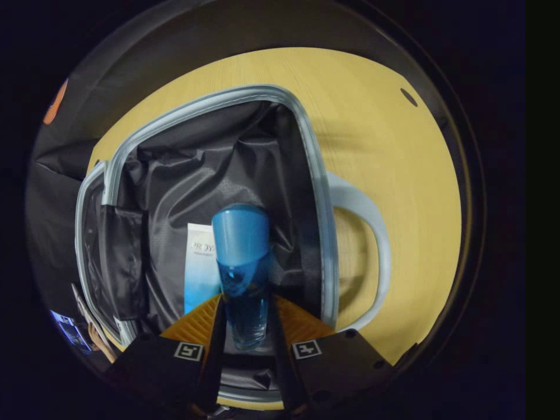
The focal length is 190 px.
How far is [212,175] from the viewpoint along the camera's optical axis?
177mm

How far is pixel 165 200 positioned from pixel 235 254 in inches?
5.37

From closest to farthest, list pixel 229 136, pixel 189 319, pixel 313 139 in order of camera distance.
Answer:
pixel 189 319, pixel 313 139, pixel 229 136

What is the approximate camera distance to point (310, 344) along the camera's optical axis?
0.065 m

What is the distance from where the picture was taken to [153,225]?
187mm

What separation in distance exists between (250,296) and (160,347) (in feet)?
0.218

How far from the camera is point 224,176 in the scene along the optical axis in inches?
6.90

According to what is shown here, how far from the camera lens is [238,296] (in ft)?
0.347

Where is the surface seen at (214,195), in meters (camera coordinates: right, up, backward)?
(-0.061, 0.017, -0.173)

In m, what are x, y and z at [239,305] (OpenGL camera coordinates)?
(-0.024, -0.069, -0.106)

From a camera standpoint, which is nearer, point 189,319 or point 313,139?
point 189,319

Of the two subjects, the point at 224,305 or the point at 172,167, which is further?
the point at 172,167

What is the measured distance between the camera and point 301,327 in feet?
0.276

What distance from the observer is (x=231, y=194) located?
171 millimetres

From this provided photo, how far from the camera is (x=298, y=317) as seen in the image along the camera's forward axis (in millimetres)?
95

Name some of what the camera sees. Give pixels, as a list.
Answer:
- white-and-blue tube (199,268)
- handle (385,255)
- clear blue bottle (242,262)

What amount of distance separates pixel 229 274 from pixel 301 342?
0.062 meters

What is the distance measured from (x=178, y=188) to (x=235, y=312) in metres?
0.154
